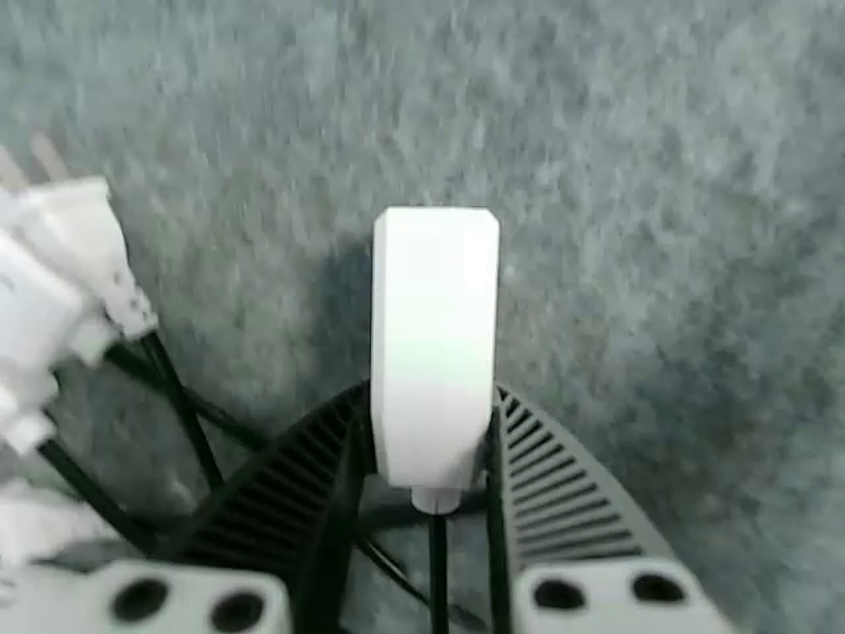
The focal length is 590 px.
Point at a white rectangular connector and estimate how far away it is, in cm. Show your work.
Position in the image: (436, 254)
Edges: (373, 357), (493, 361)
Size in pixels = sqrt((493 - 373)**2 + (361 - 357)**2) = 120 px
True size ~ 2.2 cm
Distance from the camera = focal length * true size / size in pixels = 590 * 2.2 / 120 = 10.8 cm
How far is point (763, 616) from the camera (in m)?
0.156
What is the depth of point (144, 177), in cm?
14.5
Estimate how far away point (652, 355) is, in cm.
13.8
